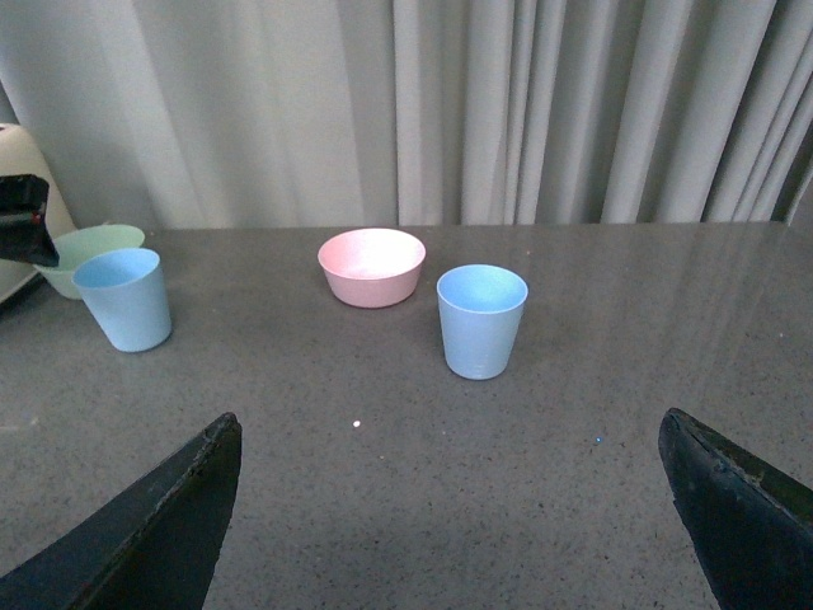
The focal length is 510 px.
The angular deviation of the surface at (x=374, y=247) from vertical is 34 deg.
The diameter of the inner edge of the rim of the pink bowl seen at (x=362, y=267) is 11.8 centimetres.
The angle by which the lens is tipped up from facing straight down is 58 deg.
